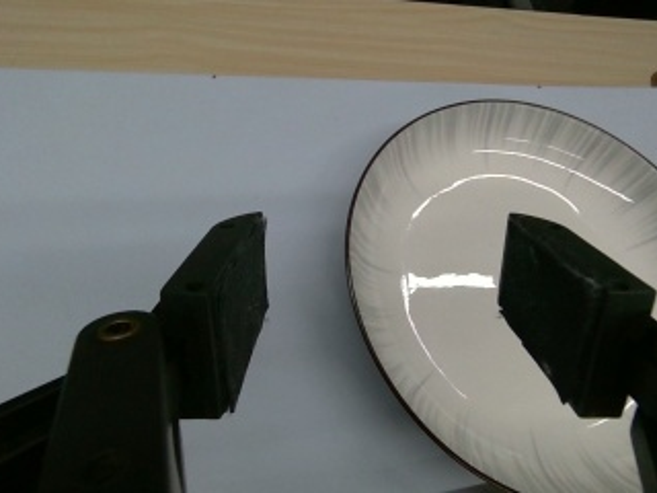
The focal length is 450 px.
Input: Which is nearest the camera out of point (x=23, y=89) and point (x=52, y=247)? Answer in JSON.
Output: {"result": "point (x=52, y=247)"}
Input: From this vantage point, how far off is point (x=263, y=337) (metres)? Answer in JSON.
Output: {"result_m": 0.183}
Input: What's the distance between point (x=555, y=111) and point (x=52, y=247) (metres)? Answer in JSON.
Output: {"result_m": 0.241}
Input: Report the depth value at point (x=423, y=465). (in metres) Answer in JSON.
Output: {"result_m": 0.170}
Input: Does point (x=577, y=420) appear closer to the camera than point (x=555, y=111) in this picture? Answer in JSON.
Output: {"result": true}
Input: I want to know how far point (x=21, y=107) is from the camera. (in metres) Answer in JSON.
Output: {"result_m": 0.215}
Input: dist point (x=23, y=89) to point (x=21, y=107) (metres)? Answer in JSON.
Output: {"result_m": 0.012}
